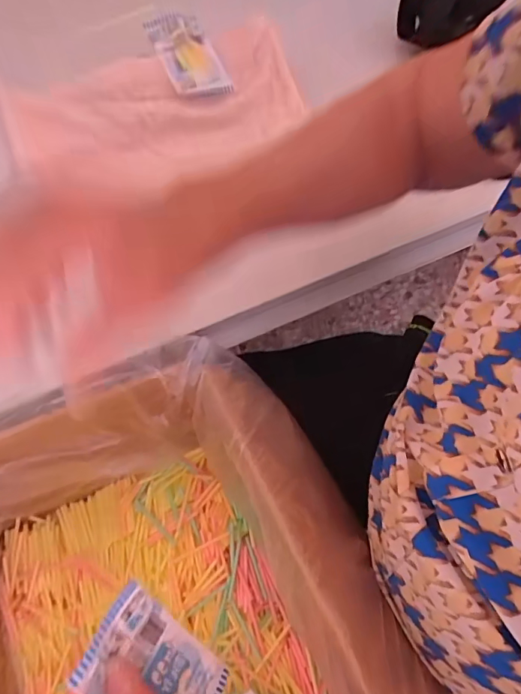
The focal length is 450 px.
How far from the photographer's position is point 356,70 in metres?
0.909

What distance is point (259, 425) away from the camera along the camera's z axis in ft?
1.162

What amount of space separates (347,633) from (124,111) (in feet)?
1.754

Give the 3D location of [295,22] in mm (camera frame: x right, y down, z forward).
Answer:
(66, -543, 840)

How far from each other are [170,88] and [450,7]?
32.6cm

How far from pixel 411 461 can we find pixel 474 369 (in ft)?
0.238

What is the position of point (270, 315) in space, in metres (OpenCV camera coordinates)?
(0.012, -0.027, 0.440)

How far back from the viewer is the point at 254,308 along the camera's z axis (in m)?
0.420

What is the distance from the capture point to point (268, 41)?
0.528 metres

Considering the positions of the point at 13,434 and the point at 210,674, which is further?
the point at 13,434

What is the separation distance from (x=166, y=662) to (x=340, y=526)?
0.162m

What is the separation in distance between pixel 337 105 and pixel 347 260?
0.130 metres

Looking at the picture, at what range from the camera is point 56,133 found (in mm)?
507

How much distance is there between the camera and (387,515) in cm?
30.0

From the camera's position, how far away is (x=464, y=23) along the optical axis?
54.1cm

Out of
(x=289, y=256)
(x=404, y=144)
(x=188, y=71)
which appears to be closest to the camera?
(x=404, y=144)

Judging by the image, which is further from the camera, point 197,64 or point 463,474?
point 197,64

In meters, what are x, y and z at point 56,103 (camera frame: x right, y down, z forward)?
(-0.204, -0.243, 0.516)

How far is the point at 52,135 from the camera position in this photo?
0.505 meters

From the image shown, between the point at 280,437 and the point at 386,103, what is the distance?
25.3cm

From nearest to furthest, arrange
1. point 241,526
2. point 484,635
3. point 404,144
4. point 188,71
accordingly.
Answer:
point 484,635, point 404,144, point 241,526, point 188,71

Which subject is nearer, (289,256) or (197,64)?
(289,256)

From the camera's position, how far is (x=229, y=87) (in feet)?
1.786
